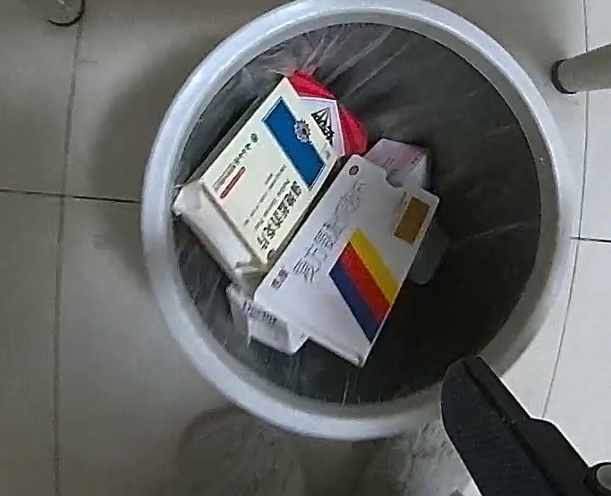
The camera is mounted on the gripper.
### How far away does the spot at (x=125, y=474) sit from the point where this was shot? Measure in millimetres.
559 mm

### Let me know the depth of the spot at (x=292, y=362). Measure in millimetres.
338 mm

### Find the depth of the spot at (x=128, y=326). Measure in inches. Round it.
21 in

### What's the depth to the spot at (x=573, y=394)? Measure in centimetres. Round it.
64 cm

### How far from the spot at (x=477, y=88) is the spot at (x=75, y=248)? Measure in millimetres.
404 mm

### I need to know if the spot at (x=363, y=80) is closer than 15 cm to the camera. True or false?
false

